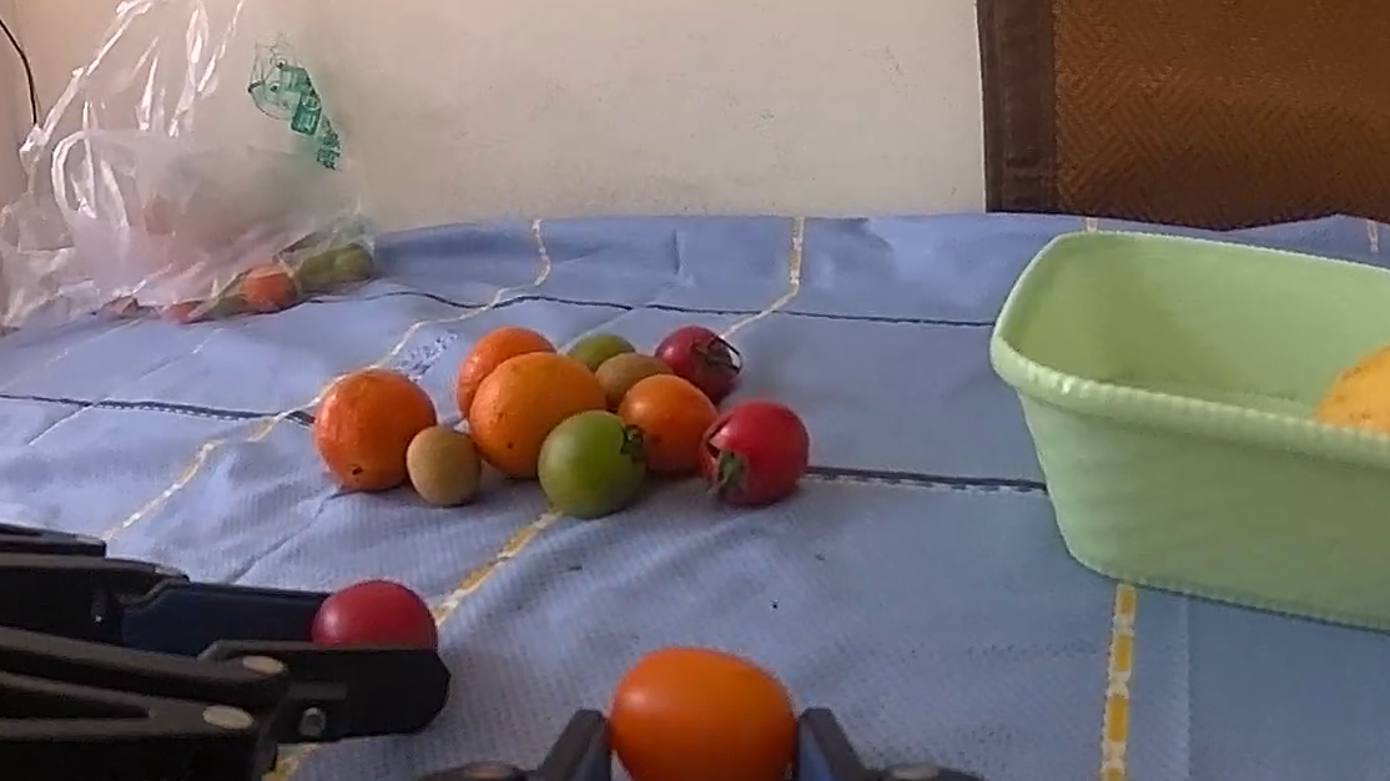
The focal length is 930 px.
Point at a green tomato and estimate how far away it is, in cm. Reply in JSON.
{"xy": [589, 463], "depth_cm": 24.6}
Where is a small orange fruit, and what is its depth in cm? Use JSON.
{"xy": [527, 396], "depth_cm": 26.2}
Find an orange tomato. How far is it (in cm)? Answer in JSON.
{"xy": [700, 727], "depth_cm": 13.5}
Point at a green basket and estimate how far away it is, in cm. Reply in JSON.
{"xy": [1164, 367], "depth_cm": 30.1}
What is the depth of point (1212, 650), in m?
0.179
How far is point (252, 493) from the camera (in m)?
0.290
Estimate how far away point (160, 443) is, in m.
0.338
